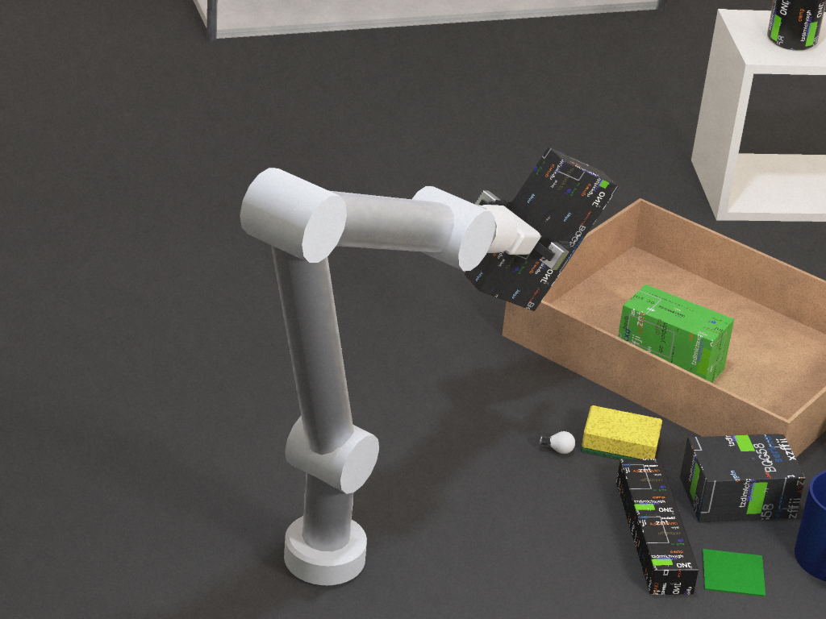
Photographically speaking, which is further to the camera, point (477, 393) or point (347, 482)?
point (477, 393)

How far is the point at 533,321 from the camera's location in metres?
2.520

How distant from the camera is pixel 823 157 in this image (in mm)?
2985

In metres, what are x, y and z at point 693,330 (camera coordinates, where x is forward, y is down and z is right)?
(2.463, 0.025, 0.339)

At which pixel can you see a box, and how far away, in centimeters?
[741, 478], 226.3 centimeters

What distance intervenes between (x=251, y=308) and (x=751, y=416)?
64.5 centimetres

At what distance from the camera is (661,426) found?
238.4 centimetres

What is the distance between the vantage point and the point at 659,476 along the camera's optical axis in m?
2.293

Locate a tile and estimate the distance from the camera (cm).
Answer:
[733, 572], 221.8 cm

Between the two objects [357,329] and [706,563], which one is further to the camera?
[357,329]

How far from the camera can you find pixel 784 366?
2.551m

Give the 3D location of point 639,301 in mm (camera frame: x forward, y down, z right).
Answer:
(2507, -10, 278)

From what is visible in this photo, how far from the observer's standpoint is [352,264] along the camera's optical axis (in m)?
2.673

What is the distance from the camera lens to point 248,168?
2.857 metres

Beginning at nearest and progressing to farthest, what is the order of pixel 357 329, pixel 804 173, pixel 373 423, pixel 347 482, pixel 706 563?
pixel 347 482
pixel 706 563
pixel 373 423
pixel 357 329
pixel 804 173

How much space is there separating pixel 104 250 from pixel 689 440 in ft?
2.707

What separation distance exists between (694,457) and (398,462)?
33.7 cm

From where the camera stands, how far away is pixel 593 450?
2373 millimetres

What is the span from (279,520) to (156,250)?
0.562m
